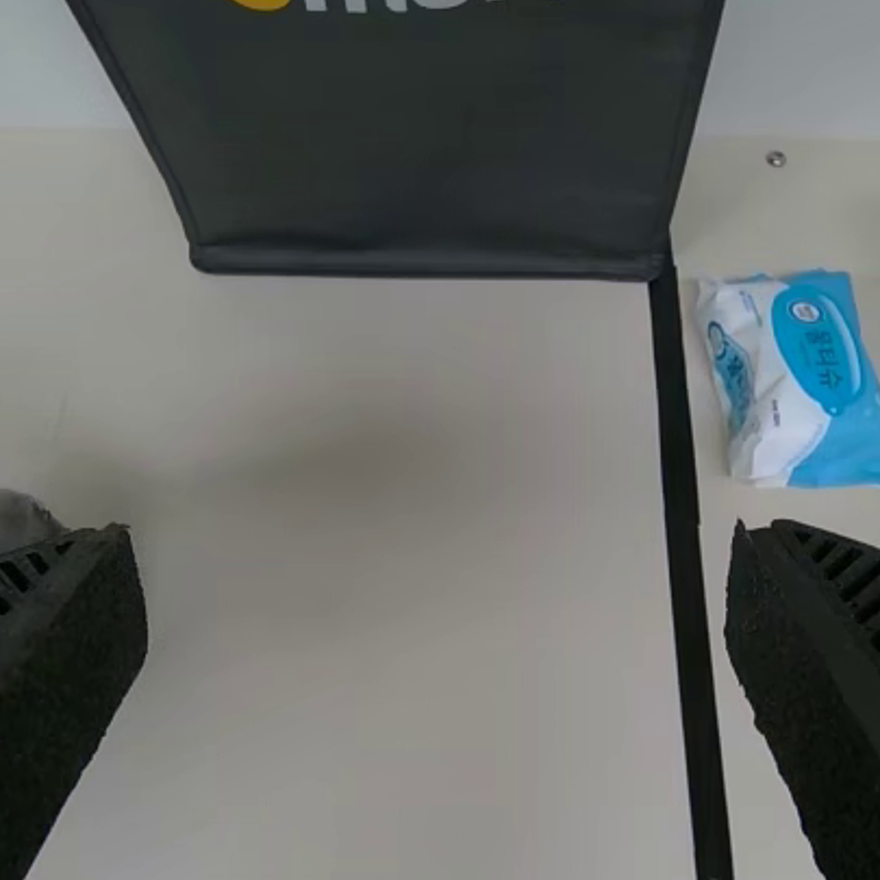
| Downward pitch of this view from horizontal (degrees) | 62 degrees |
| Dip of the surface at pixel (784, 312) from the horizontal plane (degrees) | 5 degrees |
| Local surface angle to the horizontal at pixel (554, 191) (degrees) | 90 degrees |
